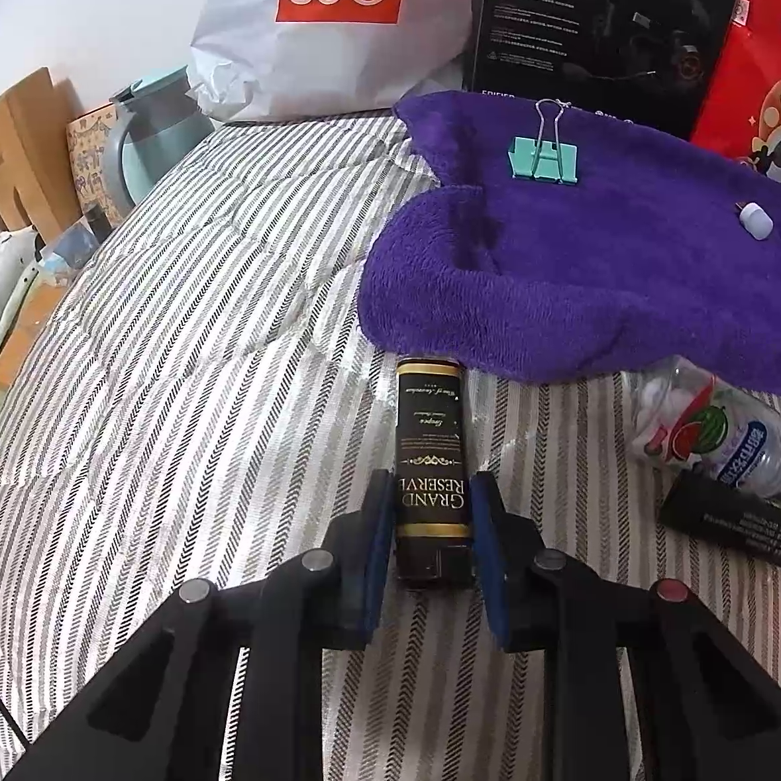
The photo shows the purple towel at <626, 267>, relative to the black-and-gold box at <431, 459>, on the right.
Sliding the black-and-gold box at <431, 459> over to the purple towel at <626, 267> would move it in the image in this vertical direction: up.
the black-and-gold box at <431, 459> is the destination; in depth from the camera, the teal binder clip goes closer
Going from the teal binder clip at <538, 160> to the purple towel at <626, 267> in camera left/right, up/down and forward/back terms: 1.3in right, 3.0in down and 1.3in back.
